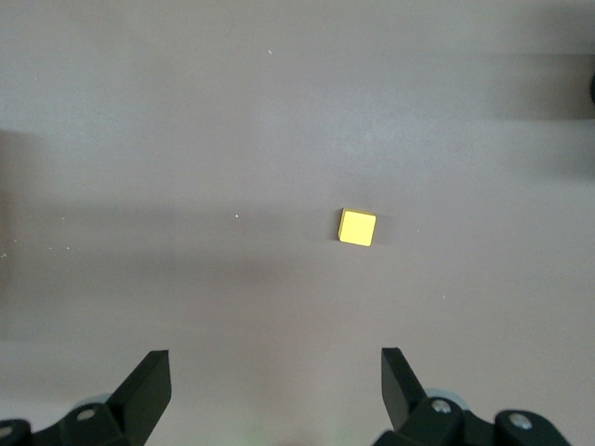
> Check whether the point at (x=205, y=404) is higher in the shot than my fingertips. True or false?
False.
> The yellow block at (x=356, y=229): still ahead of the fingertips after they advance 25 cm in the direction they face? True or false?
True.
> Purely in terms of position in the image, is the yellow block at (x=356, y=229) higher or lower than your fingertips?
The yellow block at (x=356, y=229) is higher in the image.
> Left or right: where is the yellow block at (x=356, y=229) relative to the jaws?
Looks like right.
